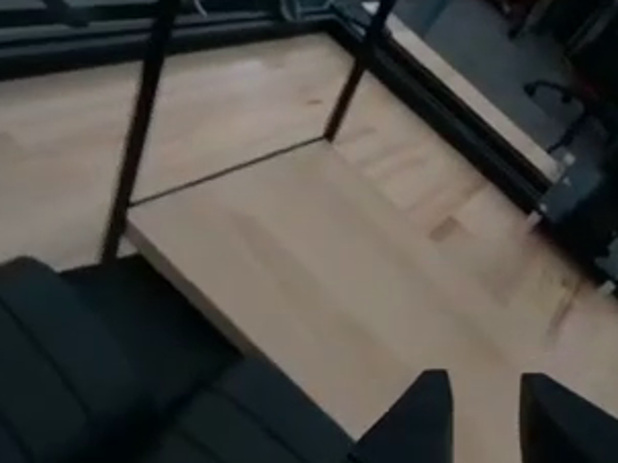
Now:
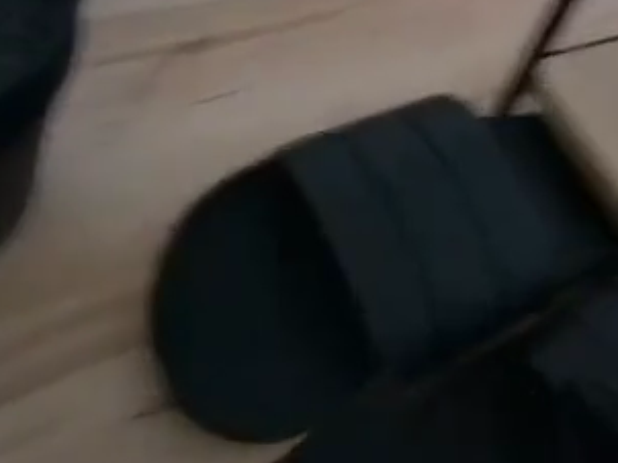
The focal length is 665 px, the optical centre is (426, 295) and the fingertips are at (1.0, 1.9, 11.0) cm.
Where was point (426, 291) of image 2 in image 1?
[17, 438]
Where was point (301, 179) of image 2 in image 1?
out of view
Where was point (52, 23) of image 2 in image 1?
out of view
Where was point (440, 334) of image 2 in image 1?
out of view
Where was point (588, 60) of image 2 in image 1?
[175, 203]
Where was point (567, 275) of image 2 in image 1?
[177, 394]
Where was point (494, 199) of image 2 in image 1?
[76, 342]
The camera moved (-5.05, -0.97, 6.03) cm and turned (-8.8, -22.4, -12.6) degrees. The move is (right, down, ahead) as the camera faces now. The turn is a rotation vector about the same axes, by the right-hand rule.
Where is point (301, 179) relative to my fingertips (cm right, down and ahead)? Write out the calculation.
Match in image 1: out of view, so can't triangulate
Depth ≈ 23.2 cm
Right of the camera = (x - centre x) × depth / focal length = (301 - 426) × 23.2 / 665 = -4.4 cm
Down from the camera = (y - centre y) × depth / focal length = (179 - 295) × 23.2 / 665 = -4.0 cm
From the fingertips = (right, down, depth) - fingertips = (-4.4, -4.0, 23.2) - (1.0, 1.9, 11.0) = (-5.4, -5.9, 12.2) cm
Between the fingers? no
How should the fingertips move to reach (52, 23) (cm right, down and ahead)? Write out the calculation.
Match in image 1: out of view, so can't triangulate
Depth ≈ 17.2 cm
Right of the camera = (x - centre x) × depth / focal length = (52 - 426) × 17.2 / 665 = -9.7 cm
Down from the camera = (y - centre y) × depth / focal length = (23 - 295) × 17.2 / 665 = -7.0 cm
From the fingertips = (right, down, depth) - fingertips = (-9.7, -7.0, 17.2) - (1.0, 1.9, 11.0) = (-10.7, -8.9, 6.2) cm
Between the fingers? no
